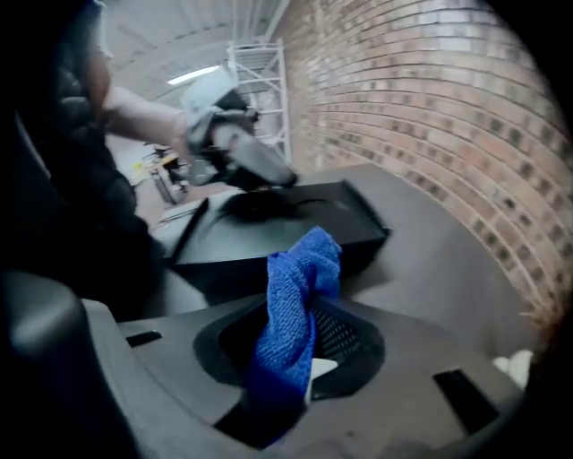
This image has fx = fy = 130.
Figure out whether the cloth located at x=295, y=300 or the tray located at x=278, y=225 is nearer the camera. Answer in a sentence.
Pretty sure it's the cloth.

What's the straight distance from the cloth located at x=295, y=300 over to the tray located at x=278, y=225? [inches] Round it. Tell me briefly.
Estimated: 3 in.

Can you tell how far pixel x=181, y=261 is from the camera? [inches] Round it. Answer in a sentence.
That's 5 in.

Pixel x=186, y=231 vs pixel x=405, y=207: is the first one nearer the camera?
Yes

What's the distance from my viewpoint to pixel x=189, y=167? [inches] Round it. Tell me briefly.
Approximately 6 in.

